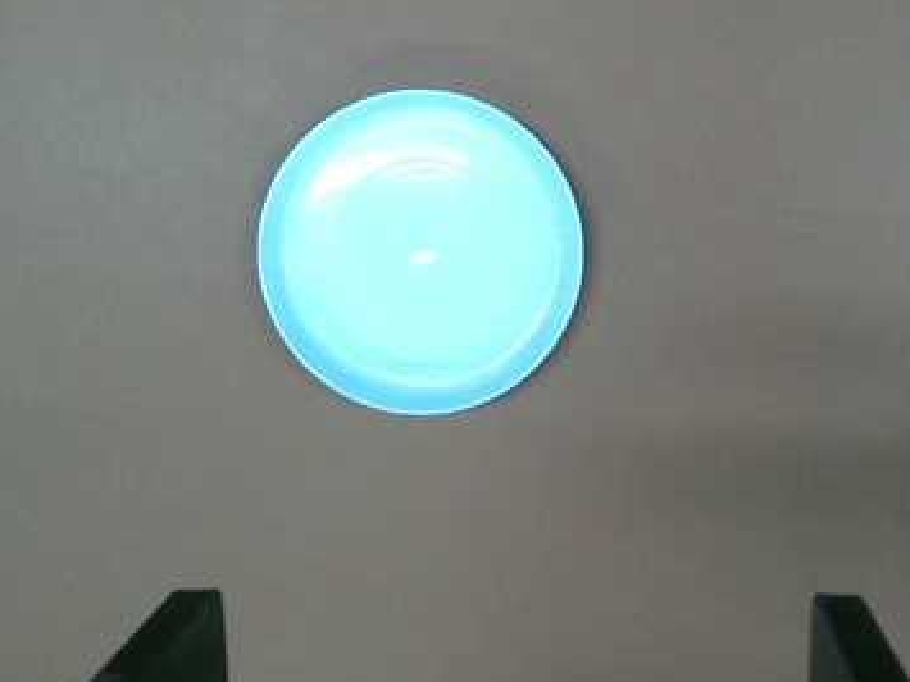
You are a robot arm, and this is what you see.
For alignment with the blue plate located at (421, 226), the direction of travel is left.
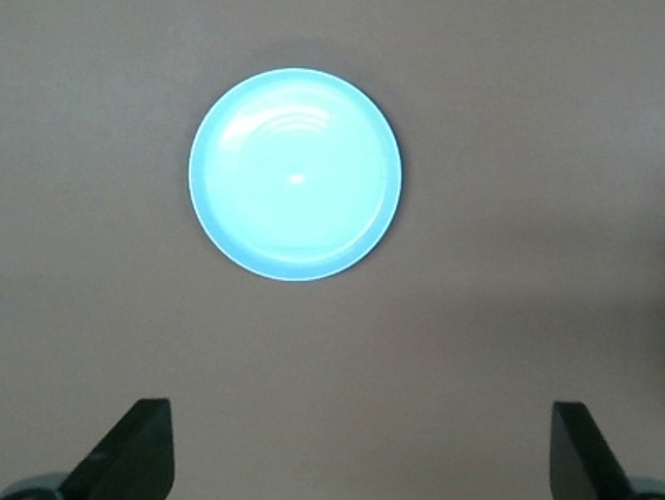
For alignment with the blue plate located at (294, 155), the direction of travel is left.
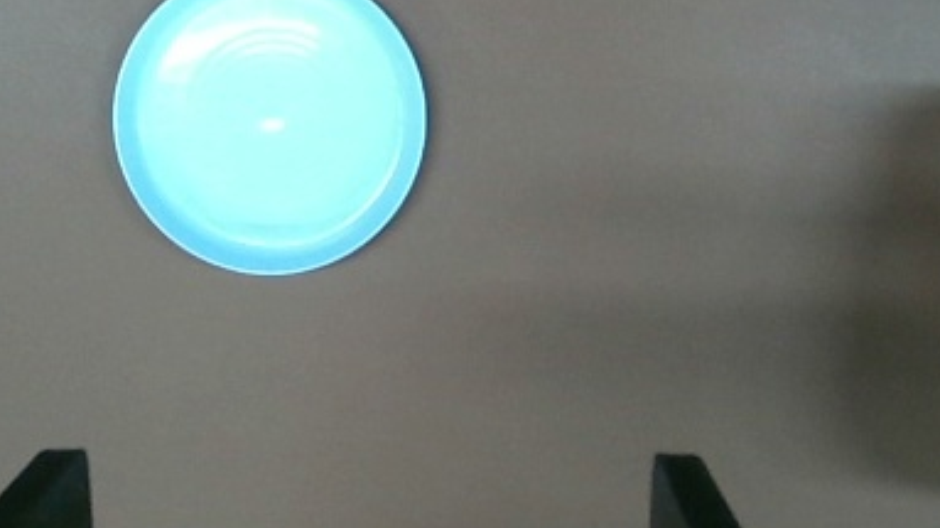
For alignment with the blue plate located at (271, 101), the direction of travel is left.
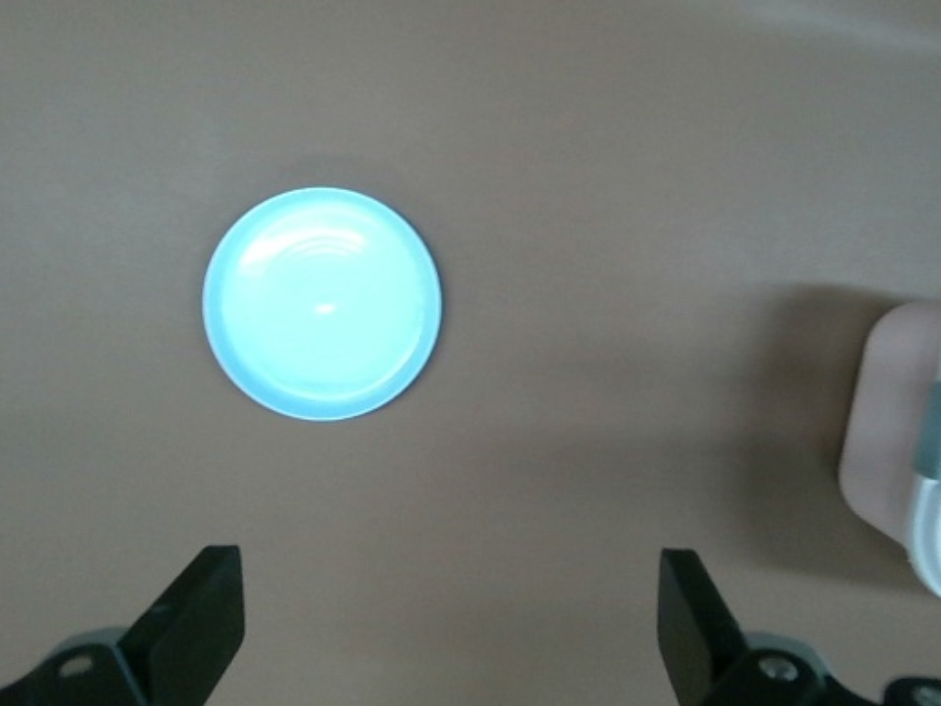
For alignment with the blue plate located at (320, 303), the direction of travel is left.
